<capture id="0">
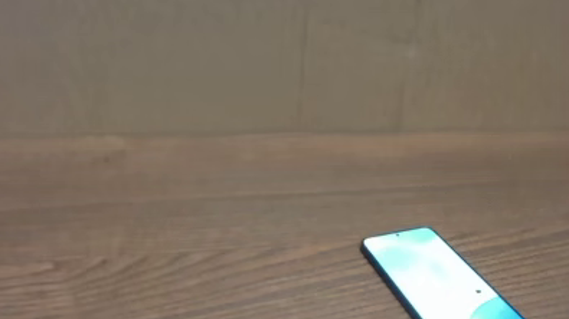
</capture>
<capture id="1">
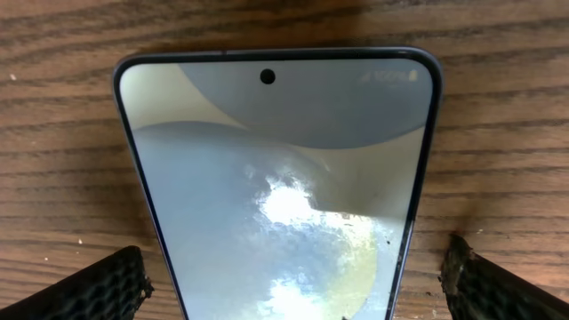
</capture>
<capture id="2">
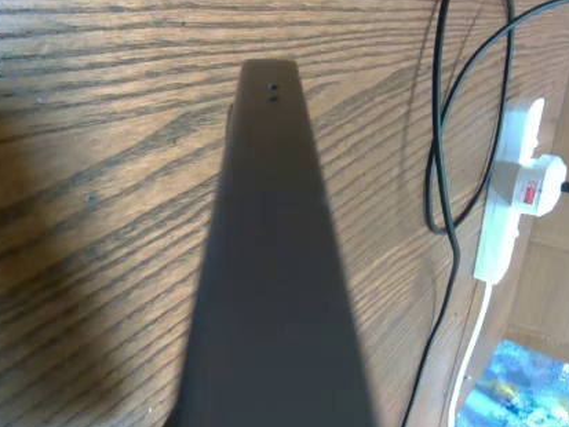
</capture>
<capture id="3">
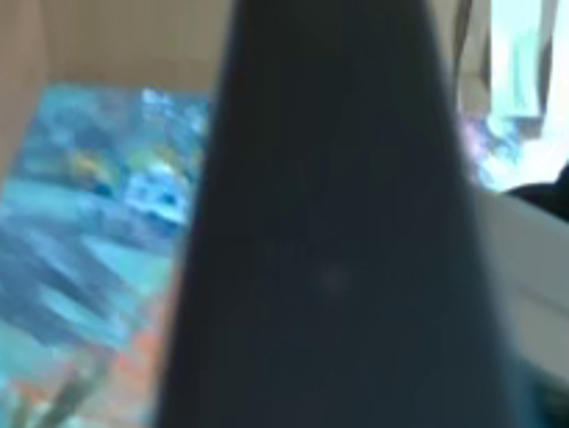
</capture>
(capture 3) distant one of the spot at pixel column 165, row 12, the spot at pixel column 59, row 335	The spot at pixel column 59, row 335.
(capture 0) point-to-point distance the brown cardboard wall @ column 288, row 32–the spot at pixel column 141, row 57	17.9 cm.
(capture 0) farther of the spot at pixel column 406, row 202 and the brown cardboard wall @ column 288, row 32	The brown cardboard wall @ column 288, row 32.
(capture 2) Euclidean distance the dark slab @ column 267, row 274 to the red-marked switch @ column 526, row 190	47.3 cm.
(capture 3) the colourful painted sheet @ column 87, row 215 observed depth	111.1 cm.
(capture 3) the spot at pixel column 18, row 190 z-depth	108.1 cm.
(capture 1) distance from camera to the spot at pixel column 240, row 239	9.1 cm.
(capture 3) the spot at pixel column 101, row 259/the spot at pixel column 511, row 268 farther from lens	The spot at pixel column 101, row 259.
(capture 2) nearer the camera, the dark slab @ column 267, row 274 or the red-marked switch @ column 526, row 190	The dark slab.
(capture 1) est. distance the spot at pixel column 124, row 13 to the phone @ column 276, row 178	5.6 cm.
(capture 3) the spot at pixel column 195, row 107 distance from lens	99.2 cm.
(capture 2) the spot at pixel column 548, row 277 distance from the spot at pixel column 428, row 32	71.4 cm.
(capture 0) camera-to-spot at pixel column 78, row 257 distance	38.3 cm.
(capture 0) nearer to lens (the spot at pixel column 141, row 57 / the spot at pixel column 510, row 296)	The spot at pixel column 510, row 296.
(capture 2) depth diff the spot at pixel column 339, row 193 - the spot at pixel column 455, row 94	-8.6 cm.
